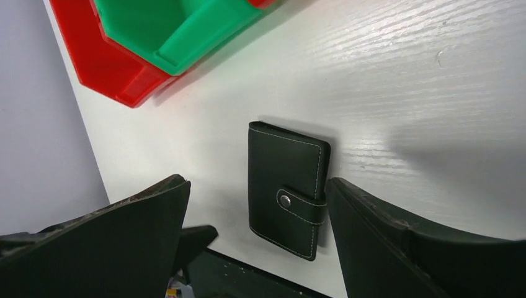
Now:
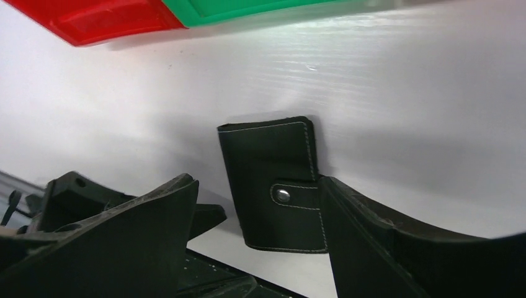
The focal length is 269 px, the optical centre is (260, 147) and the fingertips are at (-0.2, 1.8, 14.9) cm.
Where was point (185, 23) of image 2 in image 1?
[170, 73]
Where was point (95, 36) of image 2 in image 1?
[138, 98]
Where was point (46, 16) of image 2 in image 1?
[113, 92]
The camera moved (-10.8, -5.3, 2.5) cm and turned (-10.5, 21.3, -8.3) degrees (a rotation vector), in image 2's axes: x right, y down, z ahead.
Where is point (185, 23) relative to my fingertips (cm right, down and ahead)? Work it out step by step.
Match in image 1: (170, 73)
Lens distortion: small
Corrected for the turn = (170, 73) rotated by (10.5, -21.3, 8.3) degrees = (42, -35)
Disparity in x = 42 - 185 = -143 px
Pixels from centre = 42 - 260 = -218 px
Depth = (focal length × move right - pixels from centre × move ahead) / disparity = (269 × (-10.8) - (-218) × 2.5) / (-143) = (-2905.2 - (-545)) / (-143) = -2360.2 / (-143) = 16.5 cm
Right of the camera = (x - centre x) × depth / focal length = (185 - 260) × 16.5 / 269 = -4.6 cm
Down from the camera = (y - centre y) × depth / focal length = (23 - 147) × 16.5 / 269 = -7.6 cm
From the fingertips = (right, down, depth) - fingertips = (-4.6, -7.6, 16.5) - (-0.2, 1.8, 14.9) = (-4.4, -9.4, 1.6) cm
Between the fingers? no
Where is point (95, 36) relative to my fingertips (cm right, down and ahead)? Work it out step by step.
Match in image 1: (138, 98)
Lens distortion: small
Corrected for the turn = (138, 98) rotated by (10.5, -21.3, 8.3) degrees = (-14, -14)
Disparity in x = -14 - 95 = -109 px
Pixels from centre = -14 - 260 = -274 px
Depth = (focal length × move right - pixels from centre × move ahead) / disparity = (269 × (-10.8) - (-274) × 2.5) / (-109) = (-2905.2 - (-685)) / (-109) = -2220.2 / (-109) = 20.4 cm
Right of the camera ≈ -12.8 cm
Down from the camera ≈ -8.5 cm
From the fingertips = (right, down, depth) - fingertips = (-12.8, -8.5, 20.4) - (-0.2, 1.8, 14.9) = (-12.6, -10.3, 5.5) cm
Between the fingers? no
